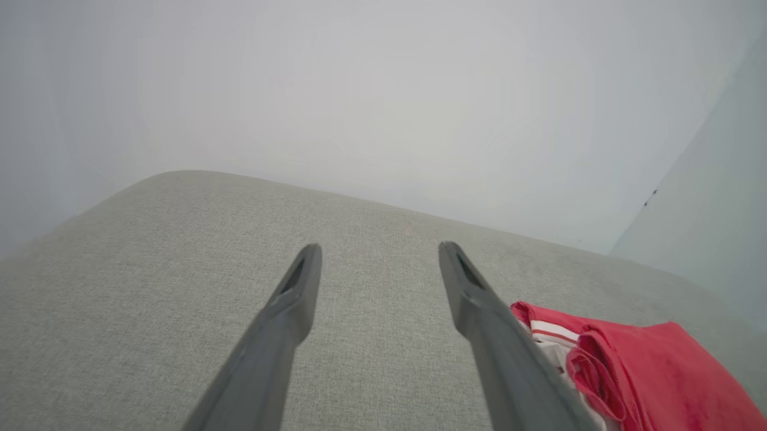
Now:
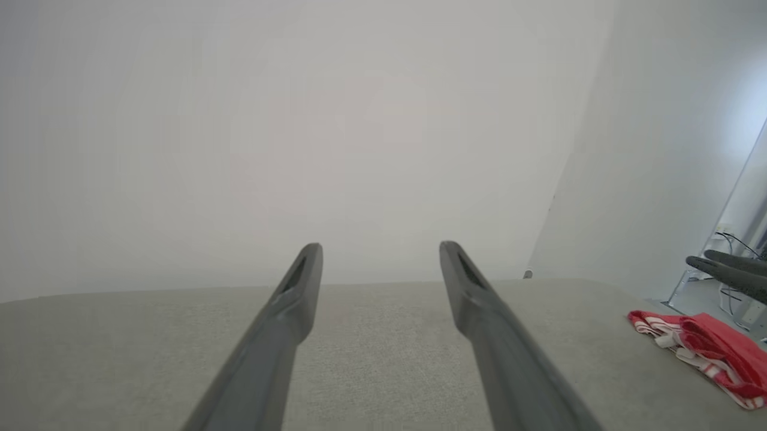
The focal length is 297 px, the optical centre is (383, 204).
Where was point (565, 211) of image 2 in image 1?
[667, 202]
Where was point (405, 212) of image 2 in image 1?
[499, 167]
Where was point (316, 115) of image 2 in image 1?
[441, 62]
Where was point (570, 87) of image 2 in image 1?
[706, 70]
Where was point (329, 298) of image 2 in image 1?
[426, 215]
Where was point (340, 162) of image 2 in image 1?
[451, 109]
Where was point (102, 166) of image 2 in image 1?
[269, 82]
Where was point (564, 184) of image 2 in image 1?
[674, 173]
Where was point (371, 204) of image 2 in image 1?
[469, 153]
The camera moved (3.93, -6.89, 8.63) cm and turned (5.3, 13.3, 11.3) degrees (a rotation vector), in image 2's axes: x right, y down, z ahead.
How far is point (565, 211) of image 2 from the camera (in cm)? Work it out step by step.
In image 1: (667, 202)
Lens distortion: too large to triangulate
Estimated depth ≈ 77.7 cm
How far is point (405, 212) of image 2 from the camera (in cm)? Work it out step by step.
In image 1: (499, 167)
Lens distortion: small
Without the rotation = (499, 167) rotated by (-5.3, -13.3, -11.3) degrees = (419, 182)
Shift in y = 182 - 212 = -30 px
Pixels from centre = 182 - 204 = -22 px
Depth = (focal length * move down - pixels from centre * move ahead) / shift = (297 * (-6.89) - (-22) * 8.63) / (-30) = (-2046.33 - (-189.86)) / (-30) = -1856.47 / (-30) = 61.9 cm
